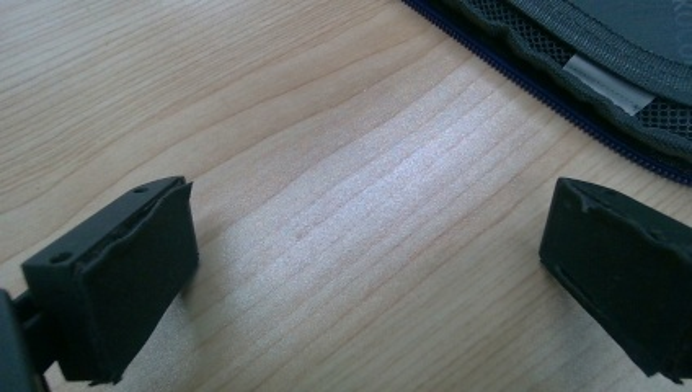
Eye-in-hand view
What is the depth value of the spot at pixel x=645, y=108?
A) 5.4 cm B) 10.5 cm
B) 10.5 cm
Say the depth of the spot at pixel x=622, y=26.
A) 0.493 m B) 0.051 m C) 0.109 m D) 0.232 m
C) 0.109 m
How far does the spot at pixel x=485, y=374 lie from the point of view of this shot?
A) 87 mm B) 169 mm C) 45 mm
A) 87 mm
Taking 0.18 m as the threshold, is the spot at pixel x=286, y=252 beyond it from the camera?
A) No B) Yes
A) No
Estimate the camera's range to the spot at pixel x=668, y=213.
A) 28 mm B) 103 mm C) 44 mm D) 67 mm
B) 103 mm
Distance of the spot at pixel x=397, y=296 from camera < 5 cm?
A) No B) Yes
A) No
